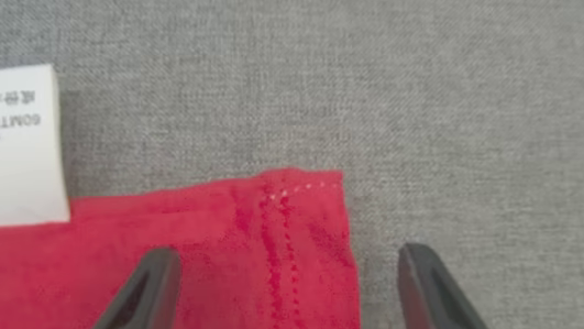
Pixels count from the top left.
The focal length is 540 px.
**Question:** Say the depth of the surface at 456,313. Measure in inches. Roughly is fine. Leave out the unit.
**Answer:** 3

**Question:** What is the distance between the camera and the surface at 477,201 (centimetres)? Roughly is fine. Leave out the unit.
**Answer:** 13

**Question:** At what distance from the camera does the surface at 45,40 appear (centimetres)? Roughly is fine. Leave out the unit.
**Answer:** 13

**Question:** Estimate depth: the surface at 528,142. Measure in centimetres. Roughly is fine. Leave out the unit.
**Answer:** 14

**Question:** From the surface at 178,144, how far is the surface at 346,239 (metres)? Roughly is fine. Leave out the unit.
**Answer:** 0.04

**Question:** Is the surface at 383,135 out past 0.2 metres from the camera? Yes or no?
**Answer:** no

